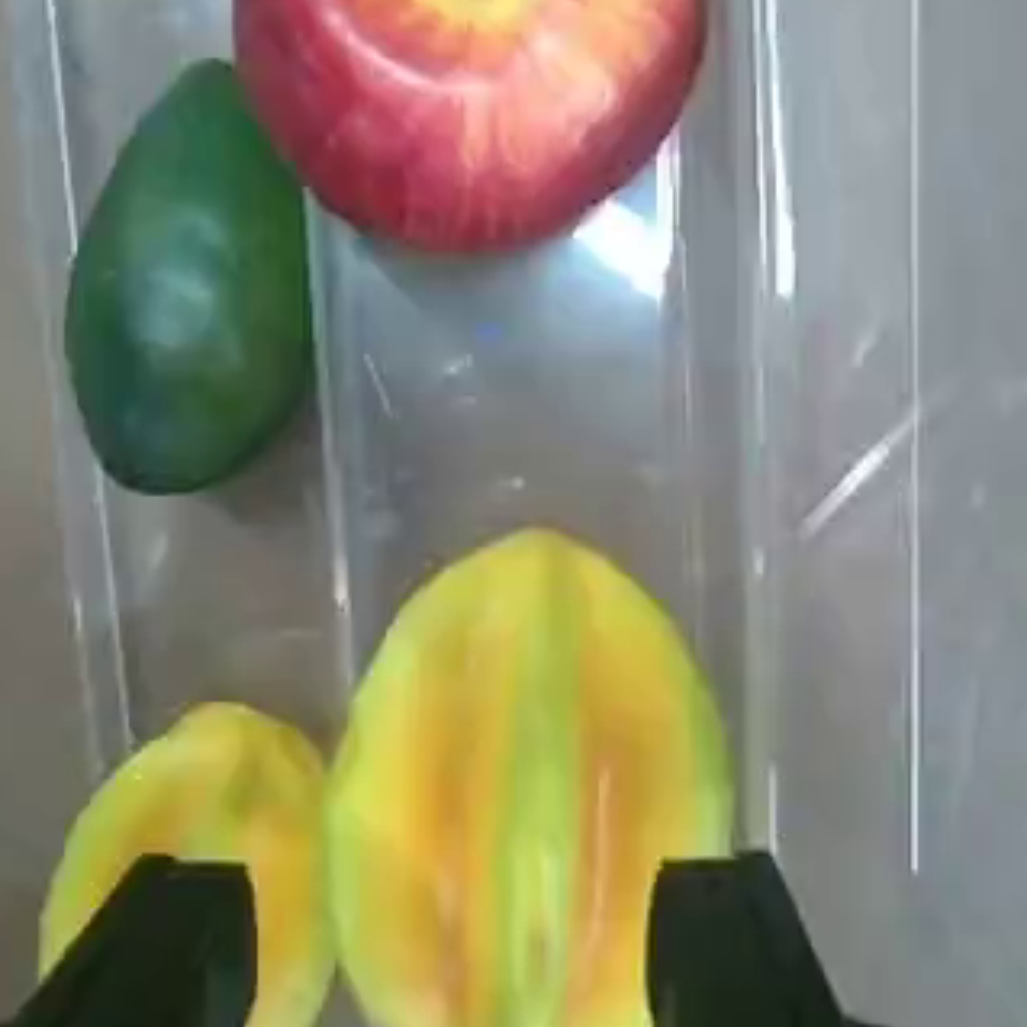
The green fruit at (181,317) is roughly 5.1 cm across.
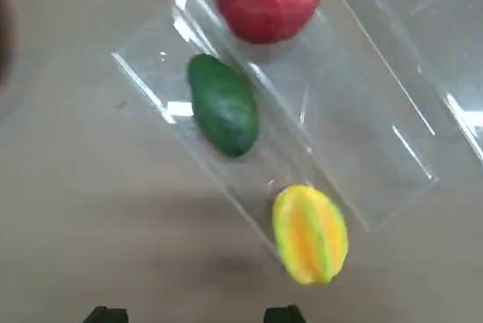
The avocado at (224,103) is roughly 5.5 cm across.
